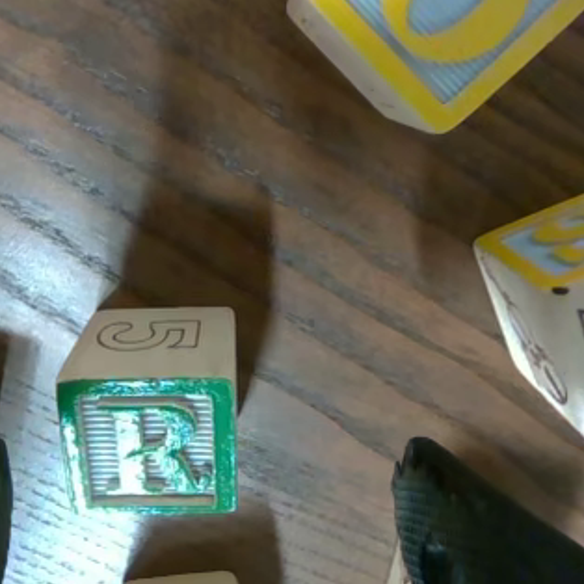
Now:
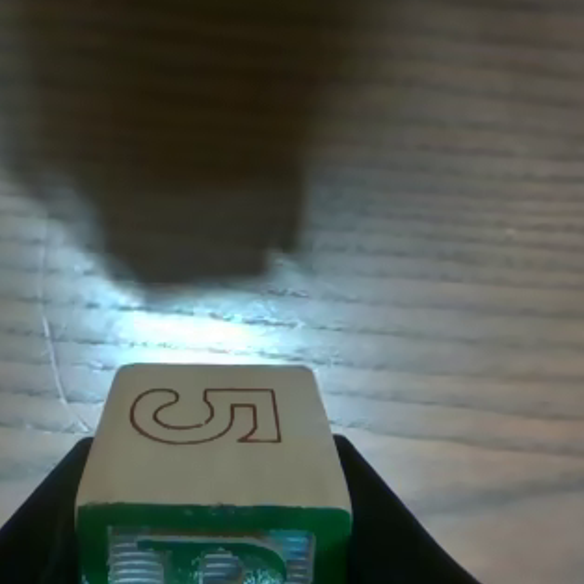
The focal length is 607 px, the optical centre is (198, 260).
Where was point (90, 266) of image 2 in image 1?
out of view
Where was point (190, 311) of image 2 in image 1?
out of view
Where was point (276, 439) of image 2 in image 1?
moved
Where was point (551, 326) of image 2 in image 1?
out of view
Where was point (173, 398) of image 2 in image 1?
moved
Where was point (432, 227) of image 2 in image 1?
out of view
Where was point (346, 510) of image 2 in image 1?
on the gripper
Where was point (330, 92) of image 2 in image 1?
out of view
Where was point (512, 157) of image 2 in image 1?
out of view
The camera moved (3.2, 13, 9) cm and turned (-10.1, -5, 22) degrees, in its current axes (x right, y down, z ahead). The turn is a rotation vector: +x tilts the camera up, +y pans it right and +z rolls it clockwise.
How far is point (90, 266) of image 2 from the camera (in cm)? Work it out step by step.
Same point in image 1: out of view, so can't triangulate
Estimated depth: about 11.6 cm
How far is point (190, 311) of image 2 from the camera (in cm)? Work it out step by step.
Same point in image 1: out of view, so can't triangulate
Estimated depth: about 12.1 cm
